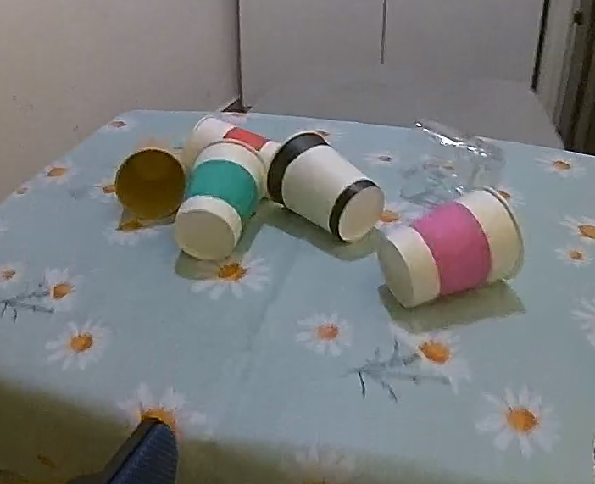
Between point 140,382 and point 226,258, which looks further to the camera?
point 226,258

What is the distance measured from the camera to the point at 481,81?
98.4 centimetres

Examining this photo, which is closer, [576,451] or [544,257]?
[576,451]

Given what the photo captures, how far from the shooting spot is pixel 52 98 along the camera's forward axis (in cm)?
99.5

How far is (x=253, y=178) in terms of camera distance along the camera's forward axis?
18.06 inches

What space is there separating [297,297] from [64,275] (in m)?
0.212

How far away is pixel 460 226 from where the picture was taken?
1.164 feet

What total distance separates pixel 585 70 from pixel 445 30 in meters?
0.554

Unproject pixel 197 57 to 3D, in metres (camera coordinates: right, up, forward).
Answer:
(-0.332, 0.590, 1.583)

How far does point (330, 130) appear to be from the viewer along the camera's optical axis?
2.199ft

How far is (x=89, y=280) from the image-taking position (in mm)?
423

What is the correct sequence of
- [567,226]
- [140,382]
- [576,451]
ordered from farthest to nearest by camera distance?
[567,226], [140,382], [576,451]

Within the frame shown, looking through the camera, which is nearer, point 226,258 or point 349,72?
point 226,258

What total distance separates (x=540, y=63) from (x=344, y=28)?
65.7 centimetres

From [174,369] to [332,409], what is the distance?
110 mm

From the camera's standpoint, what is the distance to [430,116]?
0.807 m

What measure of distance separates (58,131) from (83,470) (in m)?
0.885

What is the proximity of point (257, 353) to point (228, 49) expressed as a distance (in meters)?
1.634

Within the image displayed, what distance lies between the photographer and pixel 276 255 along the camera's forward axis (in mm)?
439

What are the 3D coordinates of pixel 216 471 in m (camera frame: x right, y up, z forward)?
(-0.053, -0.136, 0.290)

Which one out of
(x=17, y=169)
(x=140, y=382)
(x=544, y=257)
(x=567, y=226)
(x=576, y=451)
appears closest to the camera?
(x=576, y=451)

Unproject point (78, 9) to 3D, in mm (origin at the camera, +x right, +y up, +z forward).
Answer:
(-501, 513, 1003)

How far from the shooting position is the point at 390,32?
63.12 inches
